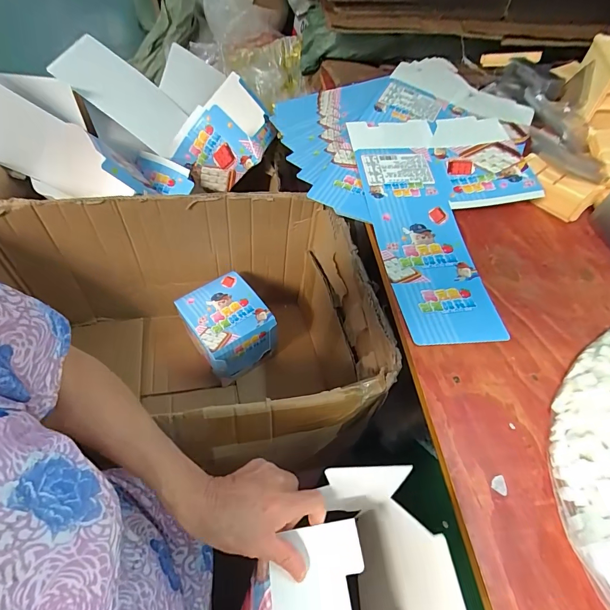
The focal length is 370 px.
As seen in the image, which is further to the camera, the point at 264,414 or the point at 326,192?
the point at 326,192

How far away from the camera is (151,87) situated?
848 millimetres

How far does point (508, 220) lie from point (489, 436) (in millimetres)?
410

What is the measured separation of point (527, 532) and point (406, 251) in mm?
379

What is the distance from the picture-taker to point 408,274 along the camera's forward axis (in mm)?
550

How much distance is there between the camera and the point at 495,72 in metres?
1.020

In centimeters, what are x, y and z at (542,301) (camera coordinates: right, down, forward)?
(34.9, -0.6, 54.3)

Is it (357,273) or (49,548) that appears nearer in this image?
(49,548)

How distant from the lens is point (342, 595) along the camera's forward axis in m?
0.320

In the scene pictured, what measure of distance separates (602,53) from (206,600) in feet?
3.690

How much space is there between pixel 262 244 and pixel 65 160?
40.6 centimetres

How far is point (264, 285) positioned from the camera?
902 mm

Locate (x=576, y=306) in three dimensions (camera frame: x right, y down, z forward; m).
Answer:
(0.395, 0.002, 0.538)

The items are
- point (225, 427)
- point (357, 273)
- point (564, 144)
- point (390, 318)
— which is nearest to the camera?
point (225, 427)

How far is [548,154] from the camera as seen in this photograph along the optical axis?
72.9 centimetres

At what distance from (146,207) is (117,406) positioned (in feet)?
1.460

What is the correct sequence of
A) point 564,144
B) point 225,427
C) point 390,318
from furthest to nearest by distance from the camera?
point 564,144 > point 390,318 > point 225,427

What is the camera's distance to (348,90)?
853 millimetres

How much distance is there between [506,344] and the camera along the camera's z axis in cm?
48.6

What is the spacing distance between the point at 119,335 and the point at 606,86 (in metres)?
1.170

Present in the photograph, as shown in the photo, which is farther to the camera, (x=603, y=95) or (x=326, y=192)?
(x=603, y=95)

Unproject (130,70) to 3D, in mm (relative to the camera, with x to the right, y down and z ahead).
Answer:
(-394, -530, 835)

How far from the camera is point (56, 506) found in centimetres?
22.6
